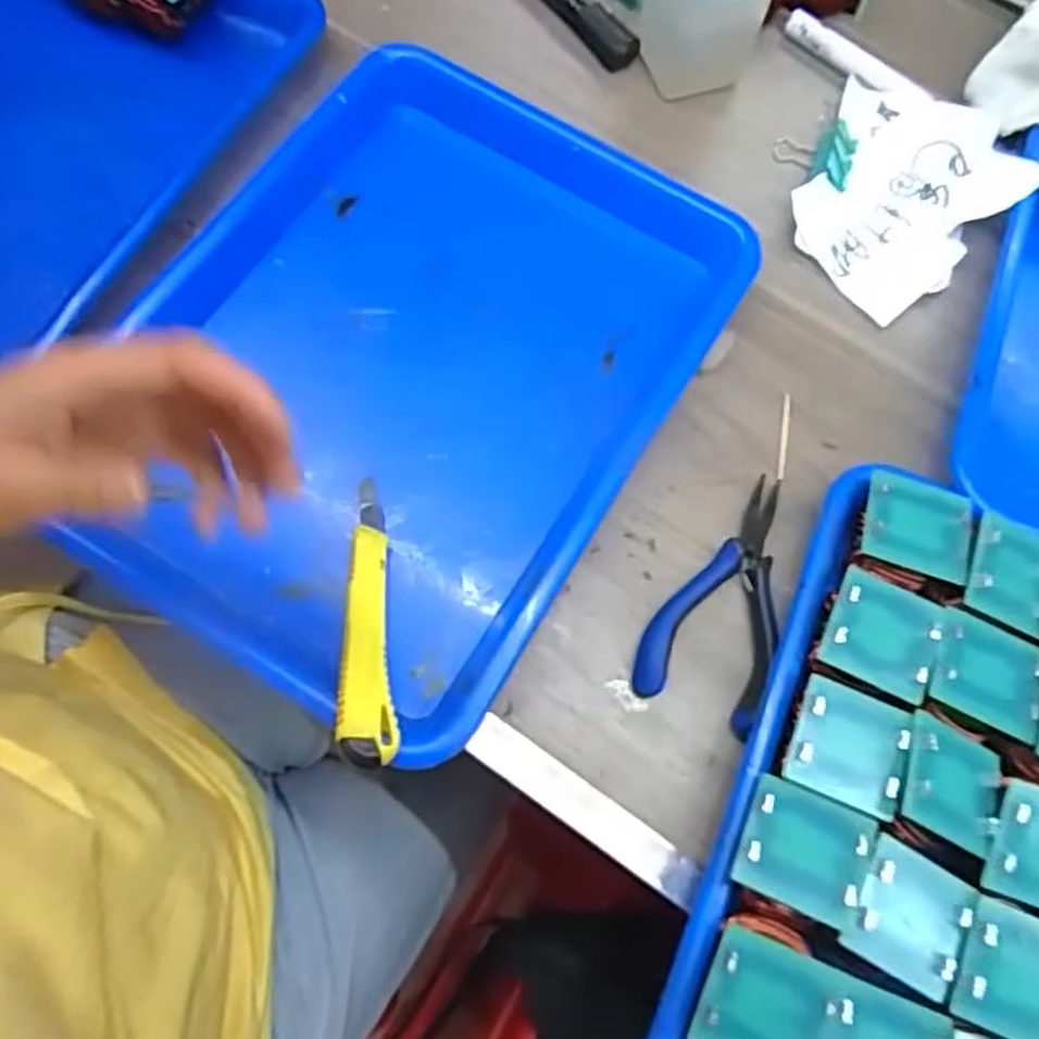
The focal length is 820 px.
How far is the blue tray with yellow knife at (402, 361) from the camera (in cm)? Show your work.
Edge pixels: (553, 118), (223, 654)
Actual size parallel to the image plane ~ 32.1 cm
Size in pixels = sqrt((553 - 223)**2 + (654 - 118)**2) = 629 px
Distance from the camera = focal length * actual size / size in pixels = 820 * 32.1 / 629 = 41.8 cm
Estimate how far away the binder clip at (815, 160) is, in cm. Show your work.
Edge pixels: (777, 140), (852, 169)
Actual size parallel to the image plane ~ 4.7 cm
Size in pixels = sqrt((852 - 777)**2 + (169 - 140)**2) = 80 px
Distance from the camera = focal length * actual size / size in pixels = 820 * 4.7 / 80 = 48.2 cm
